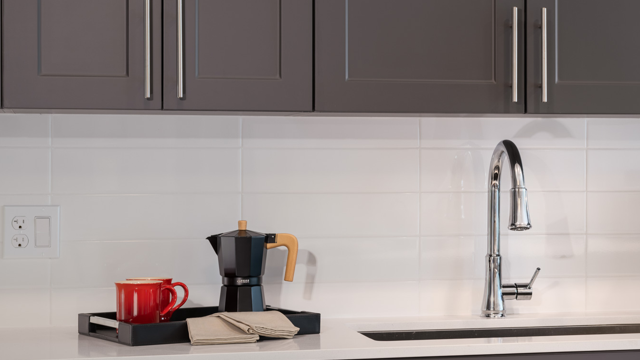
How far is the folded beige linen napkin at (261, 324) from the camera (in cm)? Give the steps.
Opposite edges: (213, 314), (298, 330)
Actual size ≈ 19.5 cm
Size in the image = √((298 − 213)² + (330 − 314)²) = 86 px
Focal length ≈ 750 px
Distance = focal length × actual size / size in the image = 750 × 19.5 / 86 = 170.1 cm
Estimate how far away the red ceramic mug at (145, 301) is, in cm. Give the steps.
Opposite edges: (116, 301), (184, 300)
Actual size ≈ 16.0 cm
Size in the image = √((184 − 116)² + (301 − 300)²) = 68 px
Distance = focal length × actual size / size in the image = 750 × 16.0 / 68 = 176.5 cm
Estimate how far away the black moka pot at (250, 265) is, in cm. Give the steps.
Opposite edges: (206, 238), (296, 239)
Actual size ≈ 22.4 cm
Size in the image = √((296 − 206)² + (239 − 238)²) = 90 px
Distance = focal length × actual size / size in the image = 750 × 22.4 / 90 = 186.7 cm
